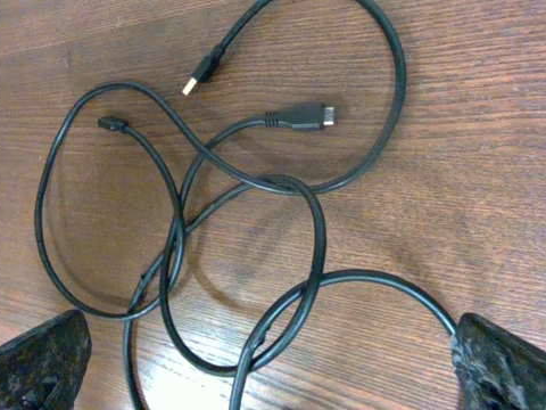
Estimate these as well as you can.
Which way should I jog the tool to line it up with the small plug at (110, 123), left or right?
left

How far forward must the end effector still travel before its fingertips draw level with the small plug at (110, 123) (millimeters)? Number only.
220

